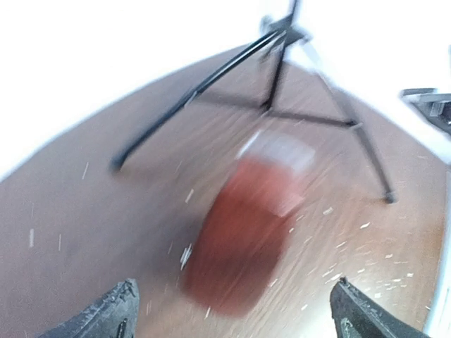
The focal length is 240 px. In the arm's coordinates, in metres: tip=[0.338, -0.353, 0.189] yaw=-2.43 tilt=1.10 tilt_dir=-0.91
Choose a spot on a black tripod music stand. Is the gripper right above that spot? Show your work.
Black tripod music stand: pixel (282, 34)
Spot straight below the gripper: (218, 319)
Gap right in the picture: about 0.063 m
Gap up in the picture: about 0.306 m
Picture right, in the arm's axes = (cos(yaw), sin(yaw)) = (cos(-2.43), sin(-2.43)) = (-0.757, -0.653)
Picture up, in the arm's axes = (-sin(yaw), cos(yaw)) = (0.653, -0.757)
Move = gap right * picture right + gap up * picture up = 0.063 * (-0.757, -0.653) + 0.306 * (0.653, -0.757) = (0.152, -0.273) m
New position = tip + move = (0.338, -0.353) + (0.152, -0.273) = (0.490, -0.626) m
Length of the move = sqrt(0.152^2 + (-0.273)^2) = 0.312 m
Lined up (within 0.02 m)? 0.312 >= 0.02, so no
